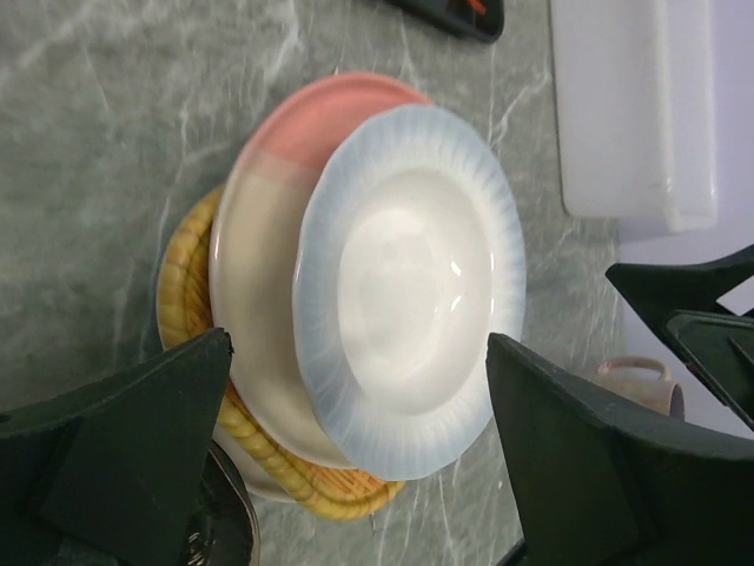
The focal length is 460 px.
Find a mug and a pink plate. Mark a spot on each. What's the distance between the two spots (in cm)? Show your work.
Mug: pixel (637, 381), depth ≈ 51.1 cm
Pink plate: pixel (342, 116), depth ≈ 22.9 cm
Gap across the image ≈ 36.4 cm
Depth gap = 51.1 − 22.9 = 28.2 cm
Total distance = √(gap across the image² + depth gap²) = √(36.4² + 28.2²) = 46.0 cm
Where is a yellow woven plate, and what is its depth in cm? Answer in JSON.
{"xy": [183, 283], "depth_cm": 18.4}
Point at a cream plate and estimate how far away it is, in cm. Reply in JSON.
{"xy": [253, 295], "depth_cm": 19.8}
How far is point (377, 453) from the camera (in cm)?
20.4
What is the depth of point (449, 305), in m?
0.295
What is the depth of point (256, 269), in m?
0.198
